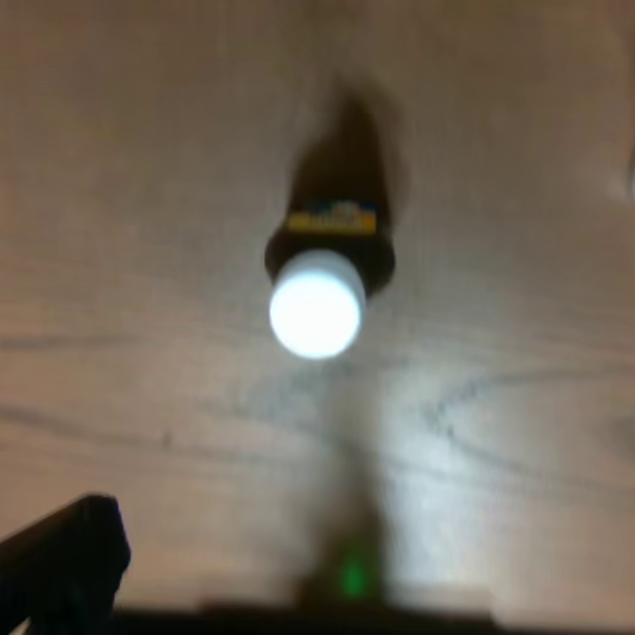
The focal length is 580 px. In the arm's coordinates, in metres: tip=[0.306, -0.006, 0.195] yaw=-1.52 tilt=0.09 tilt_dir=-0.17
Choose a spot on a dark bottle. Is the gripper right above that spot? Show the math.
Dark bottle: at (328, 256)
Where the gripper would land: (373, 316)
Error right in the image ≈ -0.015 m
Error up in the image ≈ 0.018 m
Image right, in the arm's axes = (cos(yaw), sin(yaw)) = (cos(-1.52), sin(-1.52)) = (0.051, -0.999)
Image up, in the arm's axes = (-sin(yaw), cos(yaw)) = (0.999, 0.051)
Move = error right · image right + error up · image up = -0.015 · (0.051, -0.999) + 0.018 · (0.999, 0.051) = (0.017, 0.016) m
Target = tip + move = (0.306, -0.006) + (0.017, 0.016) = (0.323, 0.010) m
Length of the move = √(0.017² + 0.016²) = 0.023 m
Lined up (within 0.02 m)? 0.023 ≥ 0.02, so no
